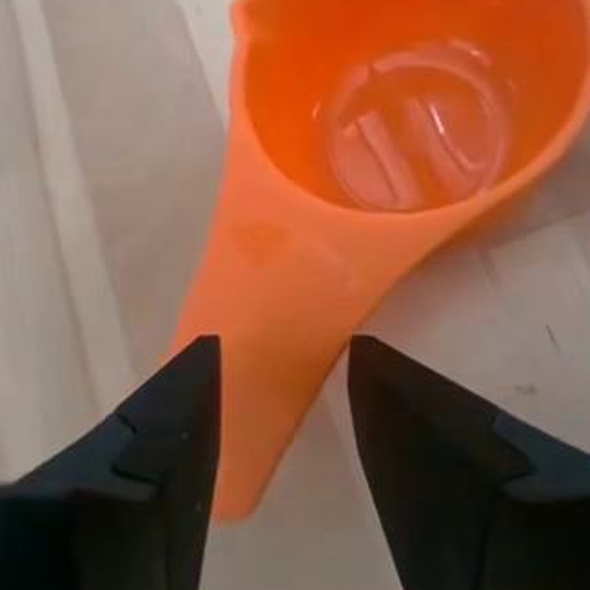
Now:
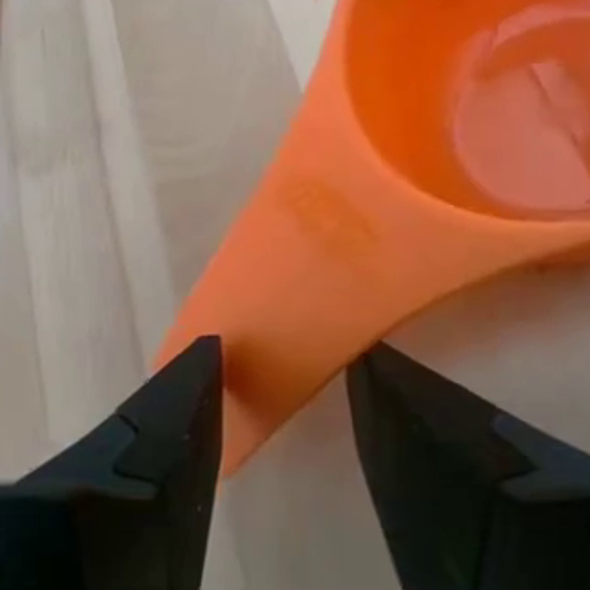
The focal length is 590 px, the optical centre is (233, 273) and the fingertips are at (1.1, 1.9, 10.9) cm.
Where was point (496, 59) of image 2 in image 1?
[356, 101]
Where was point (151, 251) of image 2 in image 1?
[90, 252]
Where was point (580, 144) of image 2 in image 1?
[429, 160]
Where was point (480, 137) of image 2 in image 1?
[356, 161]
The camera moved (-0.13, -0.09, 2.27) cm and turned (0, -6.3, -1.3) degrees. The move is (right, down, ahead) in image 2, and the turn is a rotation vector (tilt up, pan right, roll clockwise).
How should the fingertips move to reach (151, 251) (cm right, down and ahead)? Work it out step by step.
Match in image 1: (90, 252)
Lens distortion: small
Corrected for the turn = (90, 252) rotated by (0, 6.3, 1.3) degrees = (158, 250)
Parallax in x = 158 - 151 = 7 px, too small to triangulate
Estimated depth ~ 15.8 cm
Right of the camera = (x - centre x) * depth / focal length = (151 - 233) * 15.8 / 590 = -2.2 cm
Down from the camera = (y - centre y) * depth / focal length = (251 - 273) * 15.8 / 590 = -0.6 cm
Offset = (right, down, depth) - fingertips = (-2.2, -0.6, 15.8) - (1.1, 1.9, 10.9) = (-3.3, -2.5, 4.9) cm
Would the fingertips close on that exact spot? no
